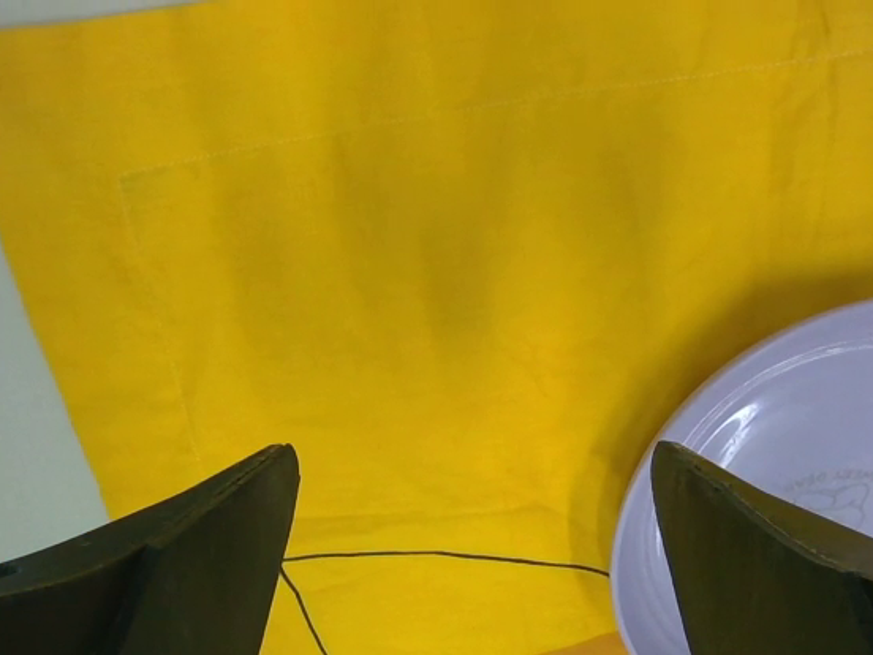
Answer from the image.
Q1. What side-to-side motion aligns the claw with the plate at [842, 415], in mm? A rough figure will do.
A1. right by 142

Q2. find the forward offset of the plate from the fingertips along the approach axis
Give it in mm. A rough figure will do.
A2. 61

